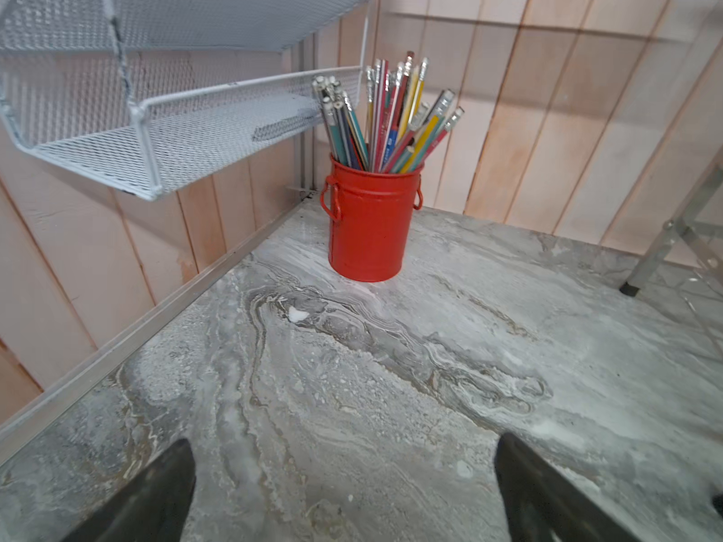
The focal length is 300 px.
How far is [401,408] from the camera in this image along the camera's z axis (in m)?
0.23

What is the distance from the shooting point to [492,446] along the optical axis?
0.706 ft

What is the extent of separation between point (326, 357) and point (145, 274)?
21.4 centimetres

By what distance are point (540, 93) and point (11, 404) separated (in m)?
0.64

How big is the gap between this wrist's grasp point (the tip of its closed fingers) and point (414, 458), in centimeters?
13.3

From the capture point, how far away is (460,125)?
1.554 feet

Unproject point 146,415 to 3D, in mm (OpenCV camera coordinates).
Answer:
(-151, 95, 202)

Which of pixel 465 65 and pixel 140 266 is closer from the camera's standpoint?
pixel 140 266

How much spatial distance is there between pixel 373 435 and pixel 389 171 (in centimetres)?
21.0

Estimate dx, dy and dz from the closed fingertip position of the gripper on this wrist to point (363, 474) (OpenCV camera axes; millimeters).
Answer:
(7, 68, 98)

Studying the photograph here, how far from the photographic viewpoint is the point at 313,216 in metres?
0.45

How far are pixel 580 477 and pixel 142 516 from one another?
0.823 ft

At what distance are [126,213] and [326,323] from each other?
0.21 m

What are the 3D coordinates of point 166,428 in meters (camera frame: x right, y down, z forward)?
(-0.133, 0.100, 0.197)

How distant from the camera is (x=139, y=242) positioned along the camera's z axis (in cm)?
29.3

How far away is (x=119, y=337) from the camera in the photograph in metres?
0.28

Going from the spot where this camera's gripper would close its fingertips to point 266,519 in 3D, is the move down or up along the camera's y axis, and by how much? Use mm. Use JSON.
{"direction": "down", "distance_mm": 79}

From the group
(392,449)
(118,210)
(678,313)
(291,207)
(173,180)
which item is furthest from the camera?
(291,207)

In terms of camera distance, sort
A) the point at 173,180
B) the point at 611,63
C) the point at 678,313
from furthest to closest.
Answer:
1. the point at 611,63
2. the point at 678,313
3. the point at 173,180

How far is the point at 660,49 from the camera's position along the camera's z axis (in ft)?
1.24

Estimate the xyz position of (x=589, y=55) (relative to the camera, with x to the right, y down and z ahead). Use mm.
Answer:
(280, -248, 399)

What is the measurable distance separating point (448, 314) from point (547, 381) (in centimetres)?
9.7

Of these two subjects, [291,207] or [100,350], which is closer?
[100,350]

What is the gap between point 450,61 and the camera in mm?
443

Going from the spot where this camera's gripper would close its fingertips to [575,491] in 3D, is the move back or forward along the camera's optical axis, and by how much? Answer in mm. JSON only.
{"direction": "back", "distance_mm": 21}

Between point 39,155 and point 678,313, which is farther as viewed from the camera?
point 678,313

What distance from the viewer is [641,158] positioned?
0.43 m
